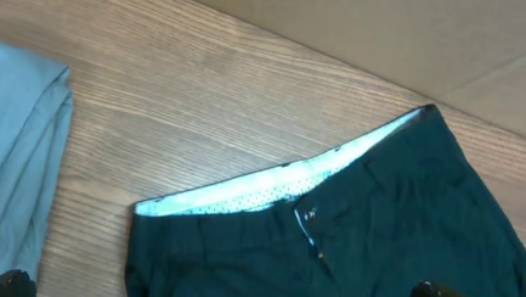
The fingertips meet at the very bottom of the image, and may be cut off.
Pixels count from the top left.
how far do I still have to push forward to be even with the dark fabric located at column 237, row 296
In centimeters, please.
23.3cm
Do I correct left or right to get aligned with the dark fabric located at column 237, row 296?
right
